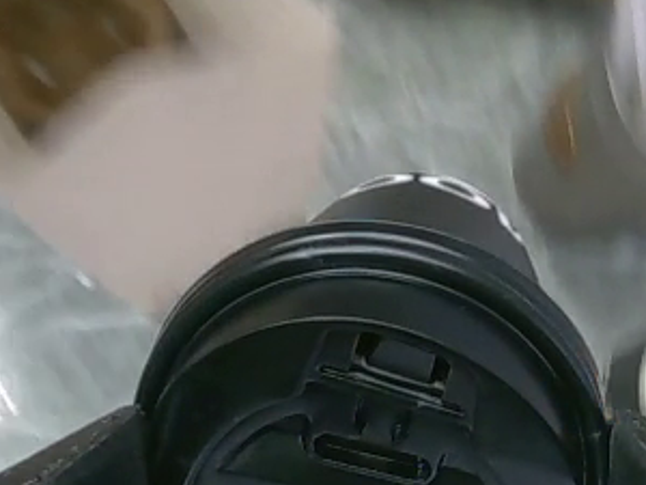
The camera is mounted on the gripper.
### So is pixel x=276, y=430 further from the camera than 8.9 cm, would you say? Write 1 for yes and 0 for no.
1

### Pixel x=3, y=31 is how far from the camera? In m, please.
0.514 m

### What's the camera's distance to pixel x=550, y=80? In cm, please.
55.2 cm

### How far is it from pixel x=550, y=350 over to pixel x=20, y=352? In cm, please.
41.9 cm

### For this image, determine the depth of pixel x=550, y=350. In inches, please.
5.2 in

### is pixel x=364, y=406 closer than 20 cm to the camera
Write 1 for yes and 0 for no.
1

